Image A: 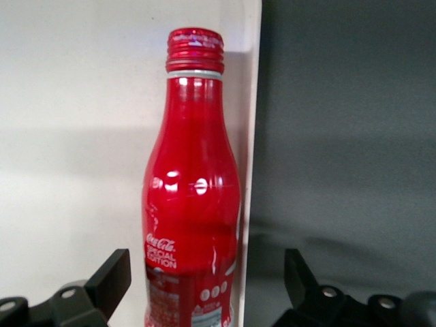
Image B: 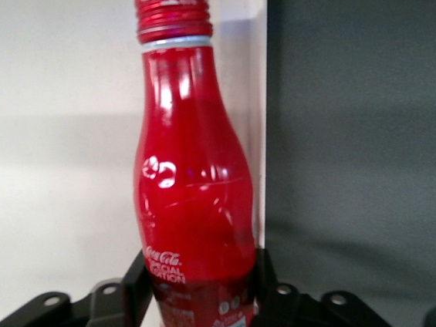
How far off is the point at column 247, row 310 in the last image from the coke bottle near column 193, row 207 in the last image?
60 millimeters.
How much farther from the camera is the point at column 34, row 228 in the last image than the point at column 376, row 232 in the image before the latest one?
43 millimeters.
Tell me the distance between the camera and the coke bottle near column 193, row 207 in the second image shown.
114 millimeters.
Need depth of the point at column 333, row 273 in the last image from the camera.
176 millimeters.
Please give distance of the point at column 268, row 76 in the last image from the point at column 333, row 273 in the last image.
121 millimeters.
